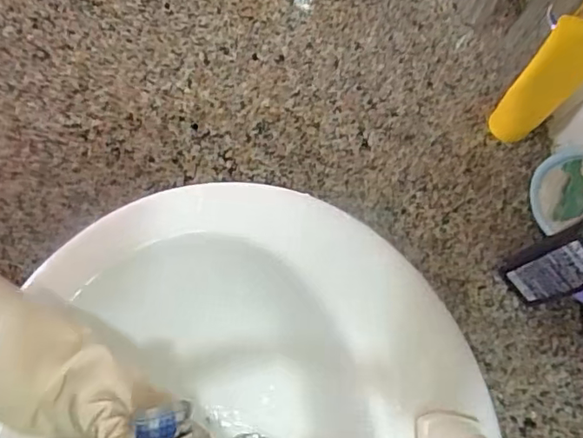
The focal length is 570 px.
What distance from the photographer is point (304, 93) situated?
1.896ft

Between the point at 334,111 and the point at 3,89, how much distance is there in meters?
0.33

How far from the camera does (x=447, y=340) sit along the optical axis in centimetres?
49.6

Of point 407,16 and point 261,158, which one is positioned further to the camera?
point 407,16

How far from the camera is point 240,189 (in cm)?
53.5

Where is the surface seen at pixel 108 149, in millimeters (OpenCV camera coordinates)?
(-179, -68, 542)

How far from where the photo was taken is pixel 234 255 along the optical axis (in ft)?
1.69

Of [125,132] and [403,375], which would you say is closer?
[403,375]

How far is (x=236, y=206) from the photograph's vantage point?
529mm

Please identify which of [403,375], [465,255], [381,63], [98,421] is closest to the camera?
[98,421]

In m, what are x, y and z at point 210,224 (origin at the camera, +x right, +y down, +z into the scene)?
(-0.075, 0.004, 0.520)

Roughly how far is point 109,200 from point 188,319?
5.46 inches

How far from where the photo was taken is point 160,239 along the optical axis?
1.663ft

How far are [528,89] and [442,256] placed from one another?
0.17 m

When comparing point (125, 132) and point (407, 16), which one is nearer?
point (125, 132)

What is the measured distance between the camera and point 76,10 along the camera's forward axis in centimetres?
58.2

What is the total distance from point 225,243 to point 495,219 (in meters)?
0.26

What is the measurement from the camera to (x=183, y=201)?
52.8 cm

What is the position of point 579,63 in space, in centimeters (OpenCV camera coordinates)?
(23.0, -12.6, 46.6)

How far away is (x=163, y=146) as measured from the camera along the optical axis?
54.9 cm

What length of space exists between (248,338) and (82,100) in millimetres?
292

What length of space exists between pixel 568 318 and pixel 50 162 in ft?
1.62

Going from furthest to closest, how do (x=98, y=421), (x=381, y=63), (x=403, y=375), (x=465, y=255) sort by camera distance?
(x=381, y=63)
(x=465, y=255)
(x=403, y=375)
(x=98, y=421)
